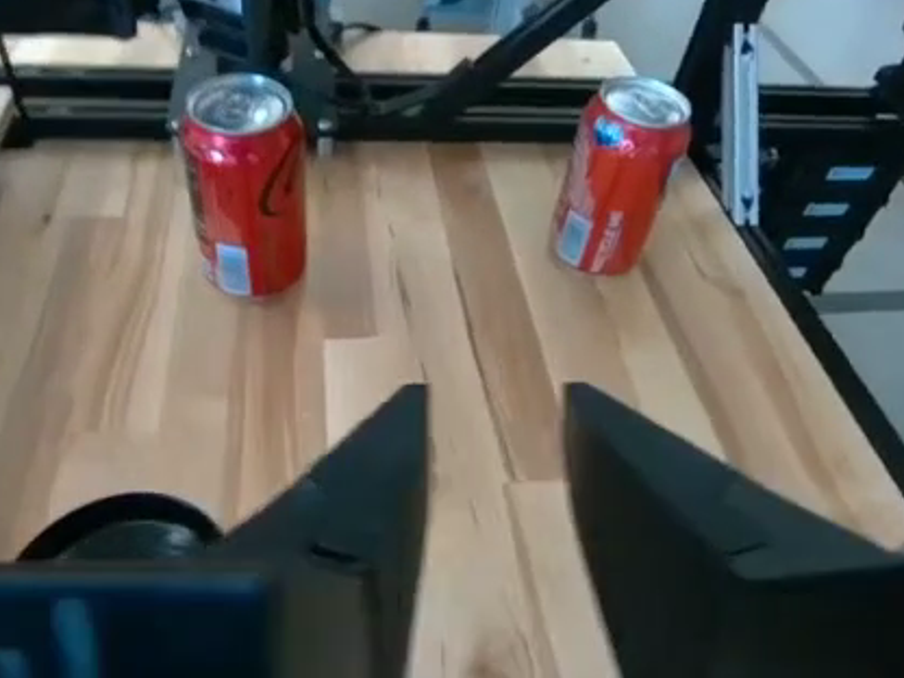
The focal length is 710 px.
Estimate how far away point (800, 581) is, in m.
0.049
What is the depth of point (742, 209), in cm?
54.3
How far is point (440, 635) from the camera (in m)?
0.311
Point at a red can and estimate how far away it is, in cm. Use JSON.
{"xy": [633, 129], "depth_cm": 40.0}
